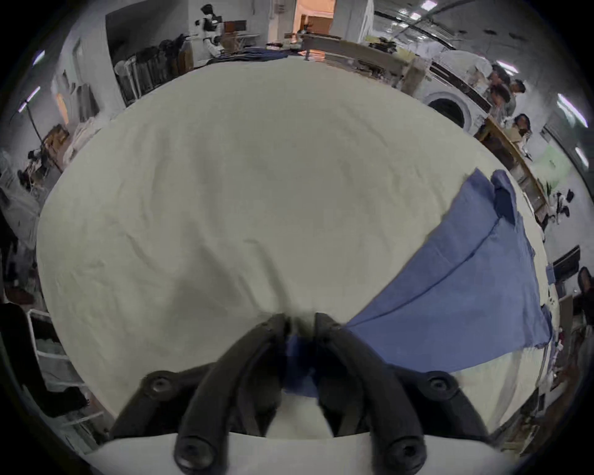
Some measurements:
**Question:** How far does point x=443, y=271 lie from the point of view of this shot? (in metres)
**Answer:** 0.132 metres

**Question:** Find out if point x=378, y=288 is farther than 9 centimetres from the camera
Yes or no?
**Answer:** yes

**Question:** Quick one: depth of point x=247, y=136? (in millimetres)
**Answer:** 178 millimetres

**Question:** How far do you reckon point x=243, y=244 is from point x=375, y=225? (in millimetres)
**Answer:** 109 millimetres

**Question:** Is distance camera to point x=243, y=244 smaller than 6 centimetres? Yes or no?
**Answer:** no

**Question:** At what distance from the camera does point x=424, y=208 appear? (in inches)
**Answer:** 6.3 inches

